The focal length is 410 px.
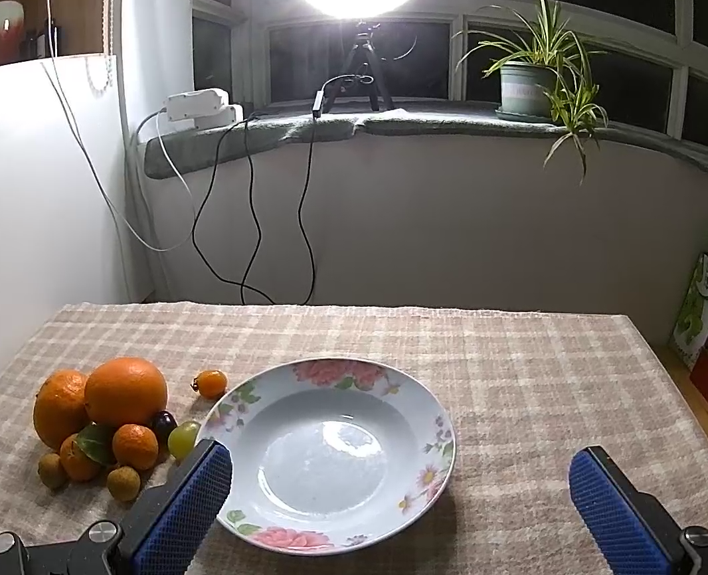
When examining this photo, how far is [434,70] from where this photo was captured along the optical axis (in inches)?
50.16

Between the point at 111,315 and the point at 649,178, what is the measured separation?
3.037ft

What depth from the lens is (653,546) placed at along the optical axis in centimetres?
5.1

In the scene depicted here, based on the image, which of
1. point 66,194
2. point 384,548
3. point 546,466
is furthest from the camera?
point 66,194

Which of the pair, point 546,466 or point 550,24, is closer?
point 546,466

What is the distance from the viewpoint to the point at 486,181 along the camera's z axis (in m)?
0.665

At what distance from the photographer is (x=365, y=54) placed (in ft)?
2.348

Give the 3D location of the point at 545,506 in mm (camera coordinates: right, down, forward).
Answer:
(127, 146, 224)

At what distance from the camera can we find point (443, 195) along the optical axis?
0.686 m

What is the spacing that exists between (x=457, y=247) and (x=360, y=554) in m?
0.594

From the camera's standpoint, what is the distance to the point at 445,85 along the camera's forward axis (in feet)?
4.229

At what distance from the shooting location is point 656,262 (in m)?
0.678

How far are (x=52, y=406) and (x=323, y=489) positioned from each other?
0.242m

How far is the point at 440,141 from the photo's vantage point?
2.117 ft

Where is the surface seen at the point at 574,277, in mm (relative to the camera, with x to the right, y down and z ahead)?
(428, -27, 720)

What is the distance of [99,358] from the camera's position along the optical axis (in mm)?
411

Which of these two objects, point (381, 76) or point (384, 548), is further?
point (381, 76)

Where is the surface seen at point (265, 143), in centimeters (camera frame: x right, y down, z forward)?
(-15.6, -25.1, 67.2)

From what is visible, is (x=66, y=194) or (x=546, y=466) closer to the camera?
(x=546, y=466)

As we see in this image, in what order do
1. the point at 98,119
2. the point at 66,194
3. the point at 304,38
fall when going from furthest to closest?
the point at 304,38 > the point at 98,119 > the point at 66,194

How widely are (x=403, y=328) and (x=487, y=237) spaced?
356mm

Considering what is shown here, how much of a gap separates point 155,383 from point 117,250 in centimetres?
53.1

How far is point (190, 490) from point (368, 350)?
32.6 cm
